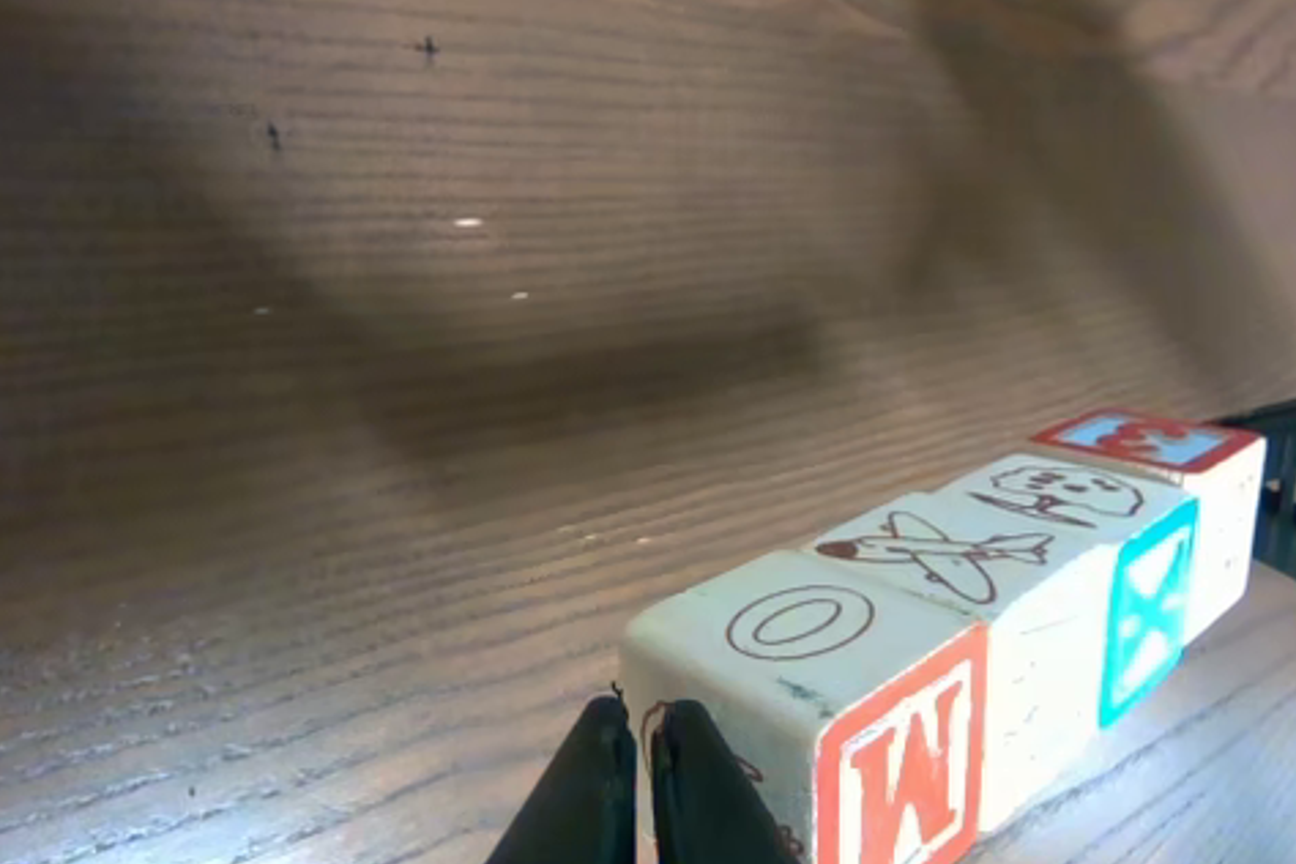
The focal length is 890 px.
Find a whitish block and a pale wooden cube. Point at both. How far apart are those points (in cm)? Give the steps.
Whitish block: pixel (835, 665), depth: about 9.4 cm
Pale wooden cube: pixel (1064, 570), depth: about 11.3 cm
Difference in the image plane: about 3.4 cm
Depth difference = 11.3 - 9.4 = 1.9 cm
Total distance = sqrt(difference in the image plane^2 + depth difference^2) = sqrt(3.4^2 + 1.9^2) = 3.9 cm
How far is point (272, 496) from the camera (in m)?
0.152
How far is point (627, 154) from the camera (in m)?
0.203
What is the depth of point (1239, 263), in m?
0.403
